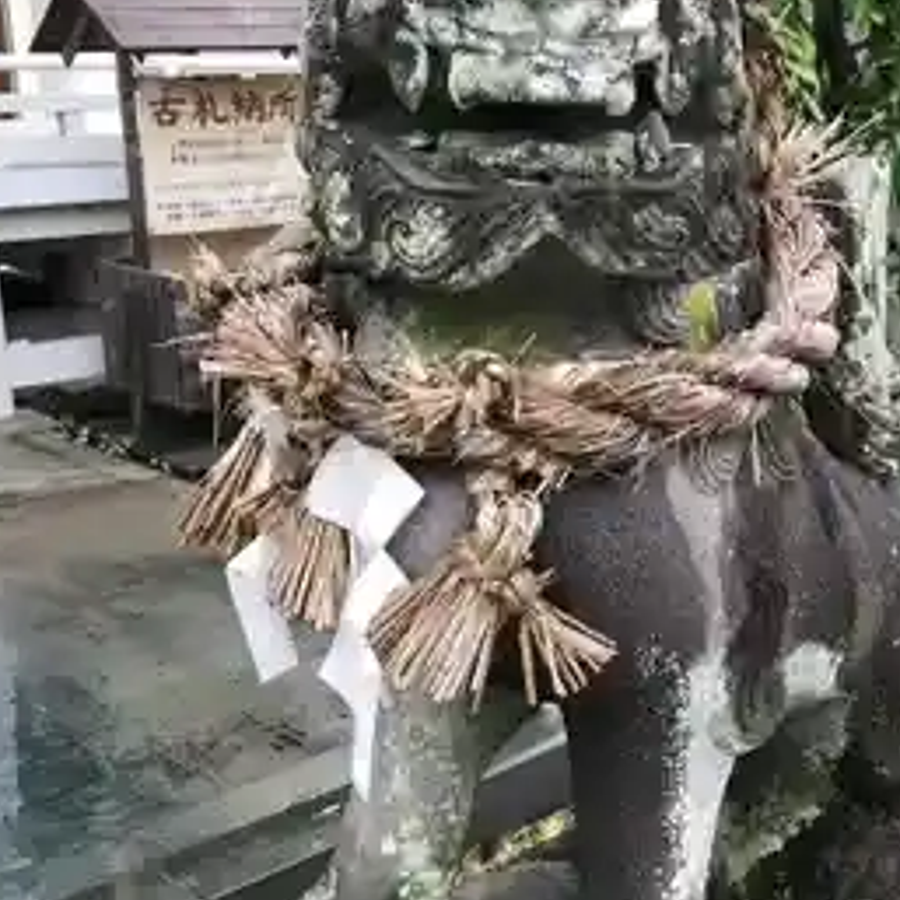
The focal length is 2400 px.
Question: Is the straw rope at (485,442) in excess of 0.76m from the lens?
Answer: Yep

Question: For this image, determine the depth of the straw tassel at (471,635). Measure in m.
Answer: 1.5m

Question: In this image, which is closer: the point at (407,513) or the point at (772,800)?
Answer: The point at (407,513)

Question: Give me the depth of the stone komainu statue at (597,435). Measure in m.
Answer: 1.5m

